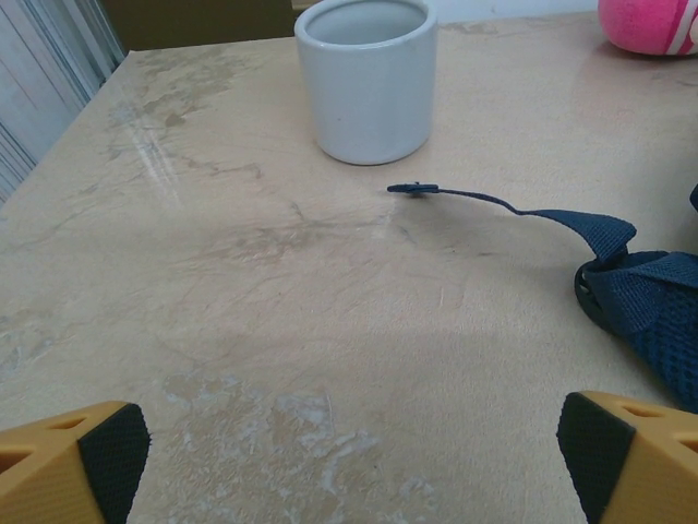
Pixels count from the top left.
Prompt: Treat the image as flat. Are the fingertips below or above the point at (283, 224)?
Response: In the image, the fingertips are below the point at (283, 224).

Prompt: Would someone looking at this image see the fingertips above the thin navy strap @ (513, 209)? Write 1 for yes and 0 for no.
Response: 0.

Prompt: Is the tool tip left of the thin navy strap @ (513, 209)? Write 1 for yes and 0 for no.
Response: 1

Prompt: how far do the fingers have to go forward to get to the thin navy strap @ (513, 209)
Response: 139 mm more.

